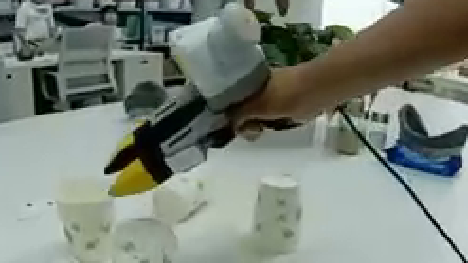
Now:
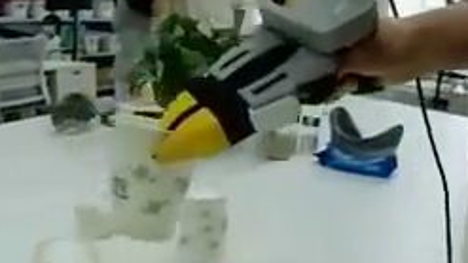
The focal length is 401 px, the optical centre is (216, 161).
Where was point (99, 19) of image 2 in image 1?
[165, 10]
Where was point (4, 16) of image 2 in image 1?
[70, 4]
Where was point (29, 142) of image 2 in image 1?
[101, 128]
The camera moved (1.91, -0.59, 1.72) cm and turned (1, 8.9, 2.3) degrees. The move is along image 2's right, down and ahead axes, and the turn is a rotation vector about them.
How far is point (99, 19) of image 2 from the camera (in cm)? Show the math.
Match in image 1: (165, 10)
Lens distortion: too large to triangulate
Estimated depth ≈ 507.0 cm
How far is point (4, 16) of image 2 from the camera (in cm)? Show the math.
Match in image 1: (70, 4)
Lens distortion: too large to triangulate
Estimated depth ≈ 469.3 cm
